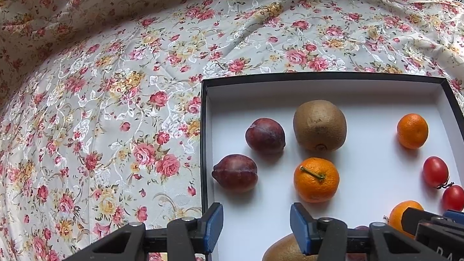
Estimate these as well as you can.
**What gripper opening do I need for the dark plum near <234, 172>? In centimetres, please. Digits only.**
3.9

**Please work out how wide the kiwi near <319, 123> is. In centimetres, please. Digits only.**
5.2

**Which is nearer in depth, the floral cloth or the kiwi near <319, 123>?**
kiwi

